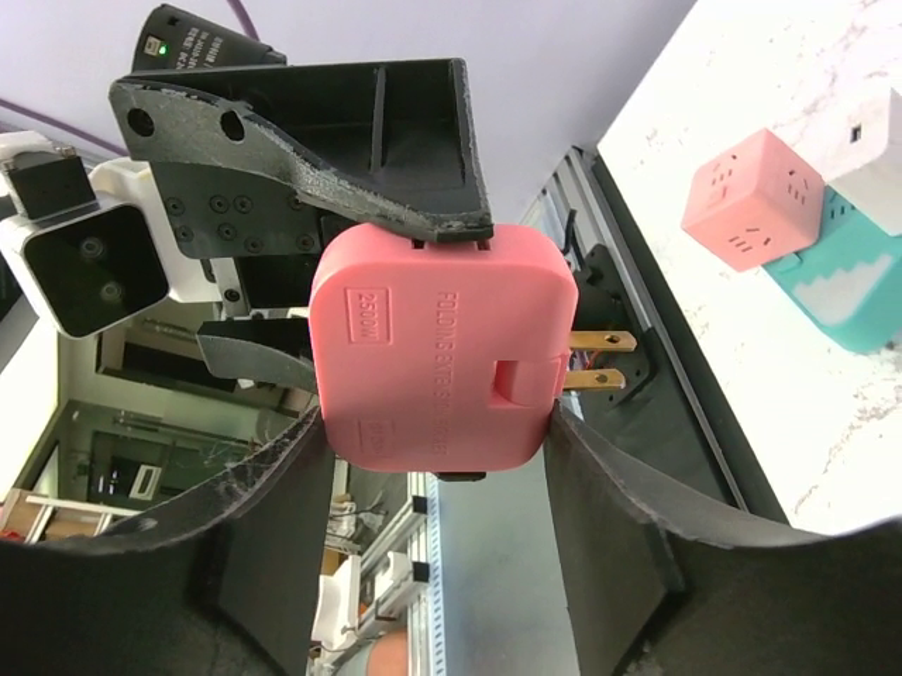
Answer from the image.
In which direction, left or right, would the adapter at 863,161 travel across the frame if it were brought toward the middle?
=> left
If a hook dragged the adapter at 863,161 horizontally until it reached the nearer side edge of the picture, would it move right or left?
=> right
